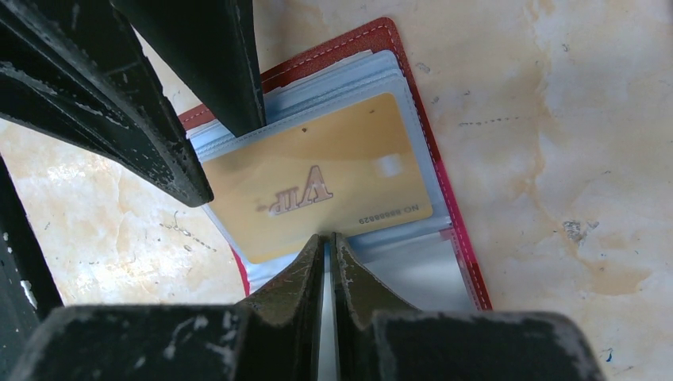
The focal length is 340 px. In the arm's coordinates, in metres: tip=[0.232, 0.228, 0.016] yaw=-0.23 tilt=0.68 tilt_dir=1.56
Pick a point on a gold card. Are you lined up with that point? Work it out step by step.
Gold card: pixel (328, 178)
Where the gripper would land if lowered vertically: (329, 236)
Error right in the image ≈ 0.003 m
Error up in the image ≈ 0.028 m
Image right, in the arm's axes = (cos(yaw), sin(yaw)) = (cos(-0.23), sin(-0.23)) = (0.974, -0.228)
Image up, in the arm's axes = (-sin(yaw), cos(yaw)) = (0.228, 0.974)
Move = error right × image right + error up × image up = 0.003 × (0.974, -0.228) + 0.028 × (0.228, 0.974) = (0.009, 0.027) m
Goal = tip + move = (0.232, 0.228) + (0.009, 0.027) = (0.241, 0.255) m
Distance to move = √(0.009² + 0.027²) = 0.028 m
Lined up (within 0.02 m)? 0.028 ≥ 0.02, so no
